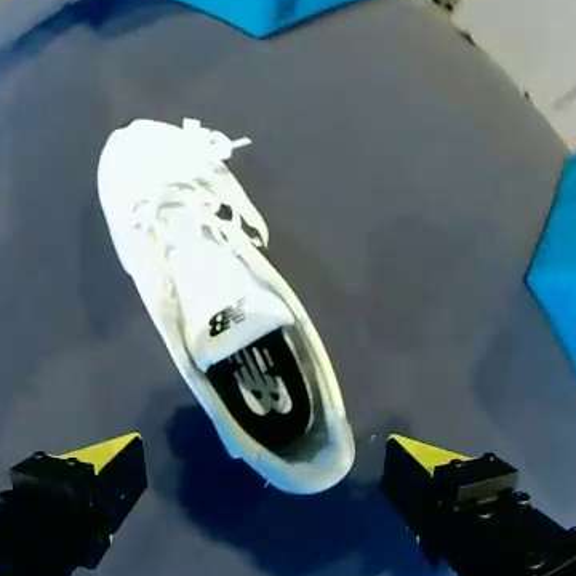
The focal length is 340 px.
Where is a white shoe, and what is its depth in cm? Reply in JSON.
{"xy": [240, 340], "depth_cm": 15.6}
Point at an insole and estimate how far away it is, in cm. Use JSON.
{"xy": [263, 388], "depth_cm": 21.7}
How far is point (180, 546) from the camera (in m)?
0.242
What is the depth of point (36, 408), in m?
0.241
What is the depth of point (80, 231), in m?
0.259
